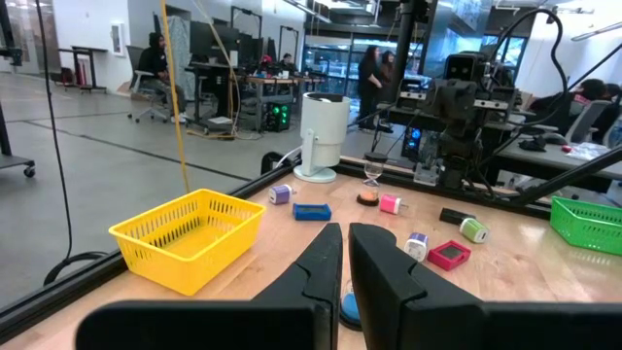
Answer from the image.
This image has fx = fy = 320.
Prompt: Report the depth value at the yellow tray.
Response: Roughly 41 cm.

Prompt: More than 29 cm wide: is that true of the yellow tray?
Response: no

